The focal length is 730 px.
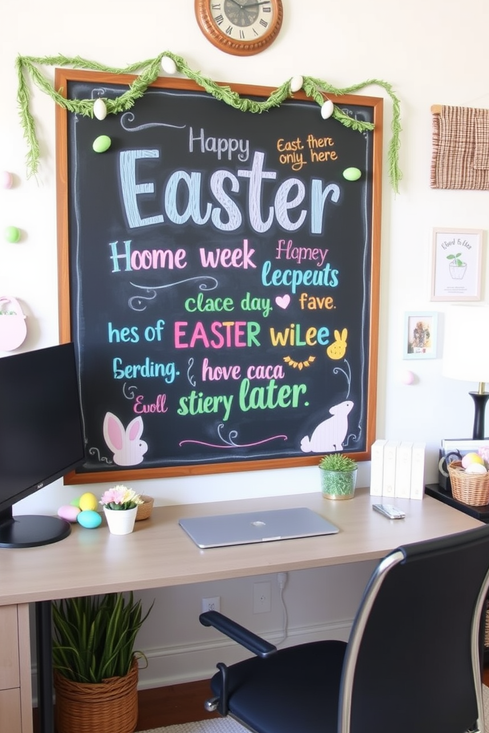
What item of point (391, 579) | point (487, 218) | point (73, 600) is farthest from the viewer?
point (487, 218)

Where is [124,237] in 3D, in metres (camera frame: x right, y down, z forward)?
(-0.38, -0.41, 2.31)

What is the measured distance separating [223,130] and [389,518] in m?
1.34

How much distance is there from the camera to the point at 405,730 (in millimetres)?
1540

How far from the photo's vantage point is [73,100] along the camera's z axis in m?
2.21

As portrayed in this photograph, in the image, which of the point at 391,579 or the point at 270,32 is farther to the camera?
the point at 270,32

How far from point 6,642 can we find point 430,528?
1223 mm

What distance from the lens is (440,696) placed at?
1.58 metres

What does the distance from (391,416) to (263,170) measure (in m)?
1.00

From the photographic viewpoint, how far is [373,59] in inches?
99.7

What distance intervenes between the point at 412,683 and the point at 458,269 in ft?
5.30

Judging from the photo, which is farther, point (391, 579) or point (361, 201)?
point (361, 201)

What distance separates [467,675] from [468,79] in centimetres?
204

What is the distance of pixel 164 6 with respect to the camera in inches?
90.1

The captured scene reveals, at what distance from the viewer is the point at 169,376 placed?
2401 millimetres

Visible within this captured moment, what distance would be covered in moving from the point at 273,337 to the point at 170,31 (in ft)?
3.38

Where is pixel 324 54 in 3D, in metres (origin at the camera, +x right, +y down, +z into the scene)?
(0.27, -1.05, 2.47)

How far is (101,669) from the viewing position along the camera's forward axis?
2186mm

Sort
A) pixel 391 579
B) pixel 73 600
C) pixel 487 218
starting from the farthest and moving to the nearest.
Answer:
pixel 487 218 > pixel 73 600 > pixel 391 579

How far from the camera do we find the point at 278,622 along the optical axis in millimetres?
2661

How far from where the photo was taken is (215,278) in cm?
241

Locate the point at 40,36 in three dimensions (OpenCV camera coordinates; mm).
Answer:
(-608, -983, 2187)
